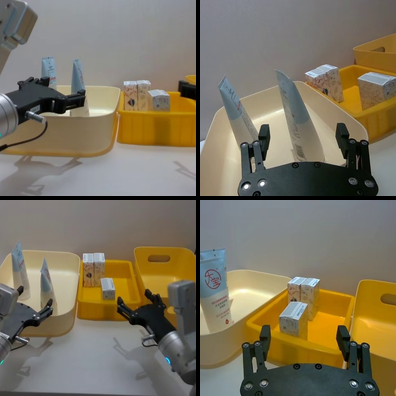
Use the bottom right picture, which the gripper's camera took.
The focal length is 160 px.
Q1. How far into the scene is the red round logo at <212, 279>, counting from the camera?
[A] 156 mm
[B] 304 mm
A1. [B]

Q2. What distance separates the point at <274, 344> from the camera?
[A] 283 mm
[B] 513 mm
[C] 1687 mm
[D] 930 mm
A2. [A]

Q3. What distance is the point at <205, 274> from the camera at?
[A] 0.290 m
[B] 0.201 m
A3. [A]

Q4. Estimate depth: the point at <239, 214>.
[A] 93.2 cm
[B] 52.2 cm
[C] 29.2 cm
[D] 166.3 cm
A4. [B]

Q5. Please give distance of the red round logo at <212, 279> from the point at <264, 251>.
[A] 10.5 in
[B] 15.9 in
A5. [A]

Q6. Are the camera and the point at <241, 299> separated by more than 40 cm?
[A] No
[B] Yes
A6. [B]

